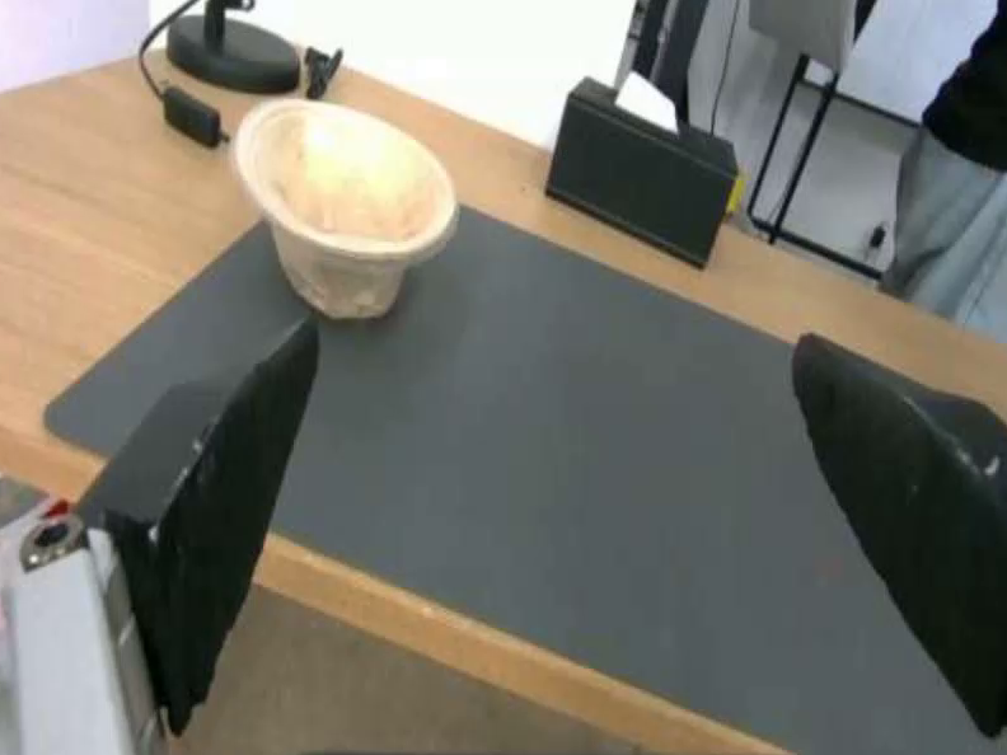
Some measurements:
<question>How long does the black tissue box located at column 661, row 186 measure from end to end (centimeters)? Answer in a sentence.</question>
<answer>The overall length of the black tissue box located at column 661, row 186 works out to 18.8 cm.</answer>
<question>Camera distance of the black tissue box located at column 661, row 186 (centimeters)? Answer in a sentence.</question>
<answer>The distance from the camera to the black tissue box located at column 661, row 186 is 66.2 cm.</answer>
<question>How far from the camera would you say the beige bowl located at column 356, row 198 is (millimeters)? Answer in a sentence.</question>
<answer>Looking through the camera, the beige bowl located at column 356, row 198 is about 484 mm away.</answer>
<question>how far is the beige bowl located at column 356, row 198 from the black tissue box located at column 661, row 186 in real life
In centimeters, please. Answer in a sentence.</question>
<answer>Going straight from the black tissue box located at column 661, row 186 to the beige bowl located at column 356, row 198 covers 33.8 cm.</answer>
